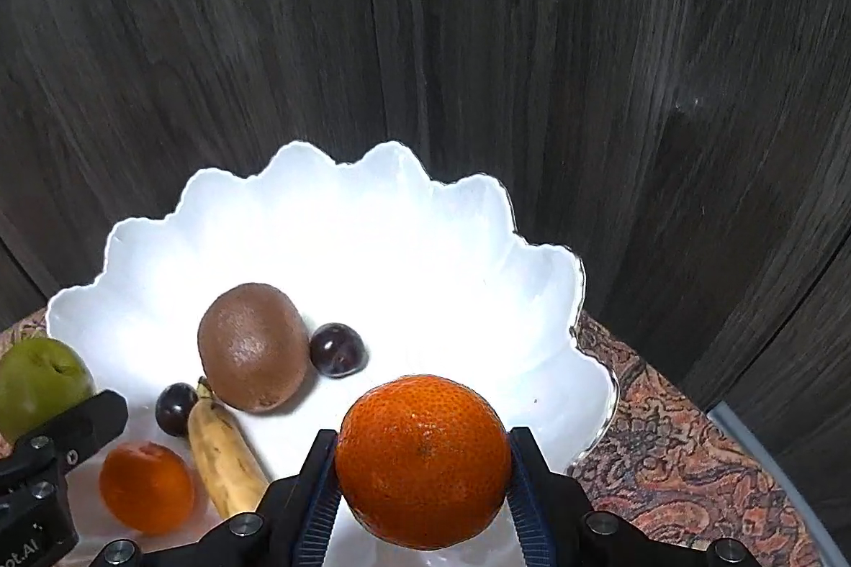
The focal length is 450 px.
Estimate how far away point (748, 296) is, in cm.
20.2
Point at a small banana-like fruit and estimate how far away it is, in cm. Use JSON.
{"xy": [234, 478], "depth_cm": 16.8}
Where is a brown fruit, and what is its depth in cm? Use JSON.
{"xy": [254, 335], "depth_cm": 19.1}
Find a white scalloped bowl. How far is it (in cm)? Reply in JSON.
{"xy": [378, 247], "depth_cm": 25.2}
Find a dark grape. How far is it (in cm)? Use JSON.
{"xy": [338, 351], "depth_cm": 21.3}
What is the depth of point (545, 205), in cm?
33.3
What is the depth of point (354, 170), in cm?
24.8
